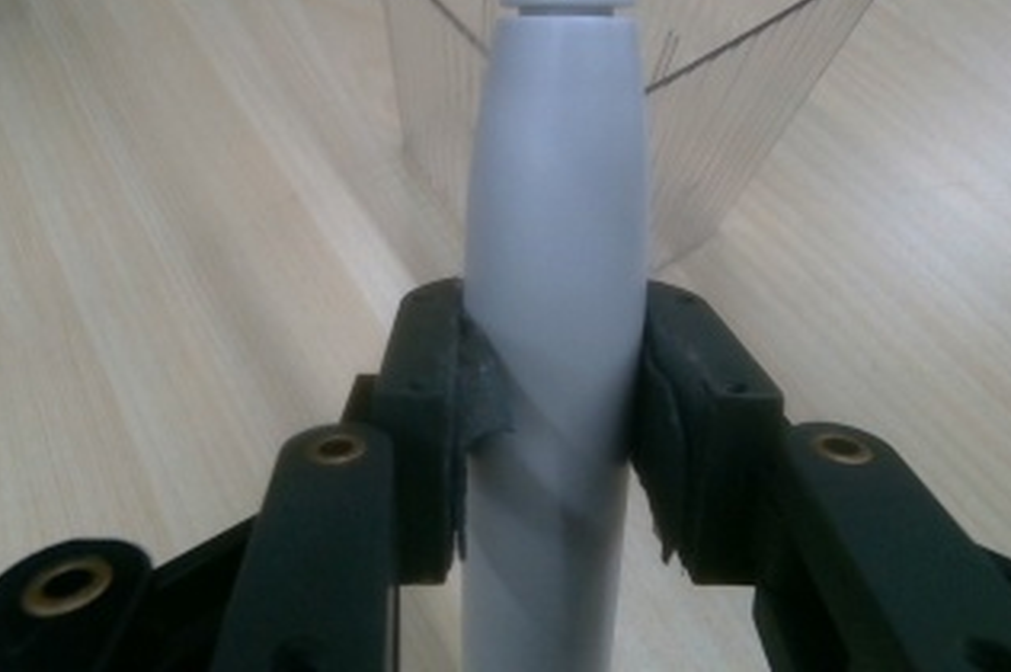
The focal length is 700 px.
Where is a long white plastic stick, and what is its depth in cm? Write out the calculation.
Location: (551, 273)
Opposite edges: (465, 284), (644, 291)
Apparent size = sqrt((644 - 465)^2 + (291 - 284)^2) = 179 px
Actual size ≈ 2.3 cm
Distance from the camera = focal length * actual size / apparent size = 700 * 2.3 / 179 = 9.0 cm
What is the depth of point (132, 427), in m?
0.205
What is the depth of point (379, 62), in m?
0.292
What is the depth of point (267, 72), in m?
0.286
